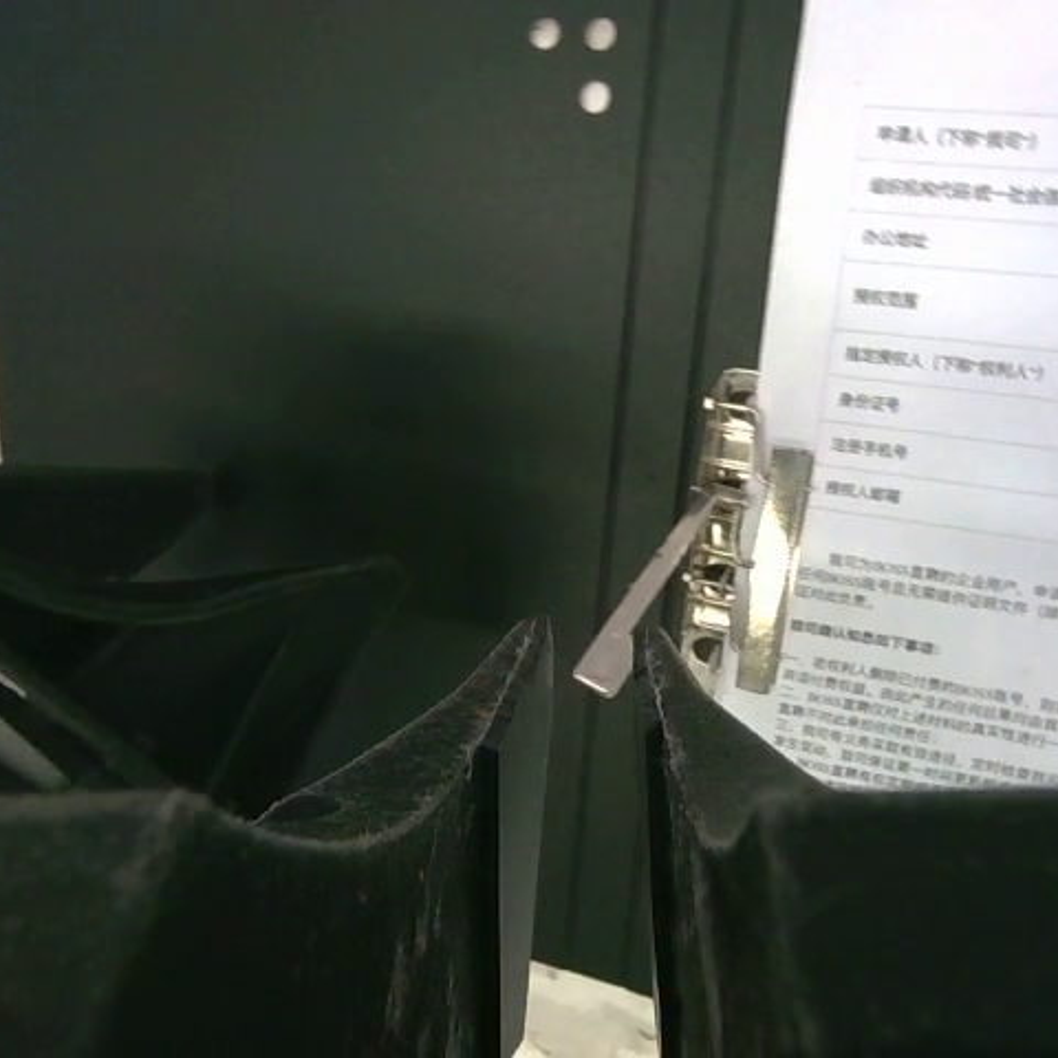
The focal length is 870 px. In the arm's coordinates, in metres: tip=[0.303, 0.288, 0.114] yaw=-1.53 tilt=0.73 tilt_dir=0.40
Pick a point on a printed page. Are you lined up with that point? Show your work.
Printed page: pixel (1041, 353)
Spot straight below the gripper: (708, 544)
Gap right in the picture: about 0.080 m
Gap up in the picture: about 0.050 m
Picture right, in the arm's axes = (cos(yaw), sin(yaw)) = (cos(-1.53), sin(-1.53)) = (0.041, -0.999)
Picture up, in the arm's axes = (-sin(yaw), cos(yaw)) = (0.999, 0.041)
Move = gap right * picture right + gap up * picture up = 0.080 * (0.041, -0.999) + 0.050 * (0.999, 0.041) = (0.053, -0.078) m
Goal = tip + move = (0.303, 0.288) + (0.053, -0.078) = (0.356, 0.210) m
Length of the move = sqrt(0.053^2 + (-0.078)^2) = 0.094 m
Lined up (within 0.02 m)? 0.094 >= 0.02, so no
